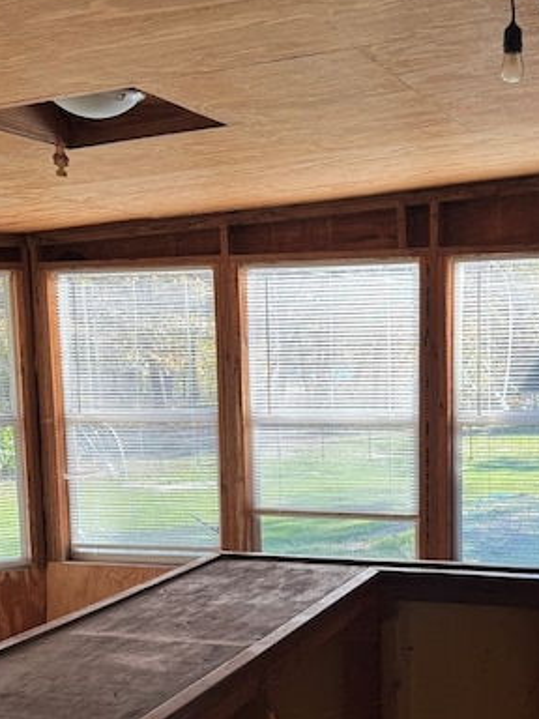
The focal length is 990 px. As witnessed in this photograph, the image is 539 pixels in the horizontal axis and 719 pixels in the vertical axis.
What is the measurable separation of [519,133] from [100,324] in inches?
117

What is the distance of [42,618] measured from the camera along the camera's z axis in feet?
20.3

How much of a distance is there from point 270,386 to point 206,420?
0.44 m

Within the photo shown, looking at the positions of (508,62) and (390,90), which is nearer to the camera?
(508,62)

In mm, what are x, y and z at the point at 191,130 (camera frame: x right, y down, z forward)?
(-264, -807, 3783)

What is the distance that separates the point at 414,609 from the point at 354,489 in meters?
3.37

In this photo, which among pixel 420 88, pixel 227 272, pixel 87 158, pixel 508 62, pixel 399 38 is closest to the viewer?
pixel 508 62

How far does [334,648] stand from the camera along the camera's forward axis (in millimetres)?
2098

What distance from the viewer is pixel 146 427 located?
5.96m

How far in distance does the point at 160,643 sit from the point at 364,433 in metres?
3.76

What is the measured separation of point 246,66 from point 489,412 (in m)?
2.66

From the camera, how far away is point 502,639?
1983mm

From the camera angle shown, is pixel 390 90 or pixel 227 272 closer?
pixel 390 90

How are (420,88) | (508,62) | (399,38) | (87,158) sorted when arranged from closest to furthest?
(508,62)
(399,38)
(420,88)
(87,158)

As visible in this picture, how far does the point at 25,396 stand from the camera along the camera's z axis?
6.15 m

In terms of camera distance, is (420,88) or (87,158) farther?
(87,158)

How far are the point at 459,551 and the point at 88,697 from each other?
3943 millimetres

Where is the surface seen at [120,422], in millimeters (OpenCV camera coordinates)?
(-867, 386, 6025)

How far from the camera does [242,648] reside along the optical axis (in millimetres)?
1591

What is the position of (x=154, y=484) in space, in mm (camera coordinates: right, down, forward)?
(-674, 746, 5955)

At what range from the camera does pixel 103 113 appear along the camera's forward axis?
3.61 m

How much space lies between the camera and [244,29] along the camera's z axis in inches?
102

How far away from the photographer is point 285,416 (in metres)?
5.59
